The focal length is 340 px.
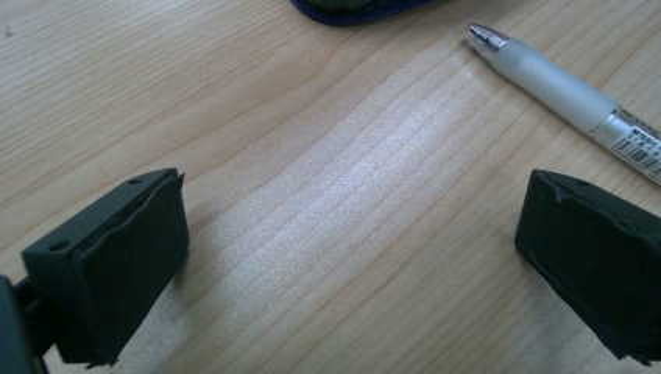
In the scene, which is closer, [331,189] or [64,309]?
[64,309]

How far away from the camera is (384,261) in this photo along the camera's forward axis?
9.6 centimetres

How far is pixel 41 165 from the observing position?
106 mm

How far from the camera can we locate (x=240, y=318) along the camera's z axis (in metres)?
0.090

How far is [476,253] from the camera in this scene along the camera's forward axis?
9.7cm

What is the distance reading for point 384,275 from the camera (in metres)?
0.094

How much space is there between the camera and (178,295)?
92 mm

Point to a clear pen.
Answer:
[574,97]

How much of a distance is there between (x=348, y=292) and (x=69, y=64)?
12.6 centimetres

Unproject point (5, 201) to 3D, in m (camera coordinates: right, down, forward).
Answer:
(-0.098, 0.004, 0.101)

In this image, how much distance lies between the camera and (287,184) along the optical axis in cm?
10.4

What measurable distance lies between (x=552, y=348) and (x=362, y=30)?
0.119 meters

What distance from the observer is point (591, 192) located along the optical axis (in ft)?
0.225

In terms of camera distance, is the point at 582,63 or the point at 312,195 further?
the point at 582,63

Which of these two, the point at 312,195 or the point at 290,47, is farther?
the point at 290,47

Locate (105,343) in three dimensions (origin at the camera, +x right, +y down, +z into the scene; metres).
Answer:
(-0.040, 0.027, 0.059)

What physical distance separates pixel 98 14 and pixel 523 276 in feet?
0.574

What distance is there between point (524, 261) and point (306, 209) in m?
0.065
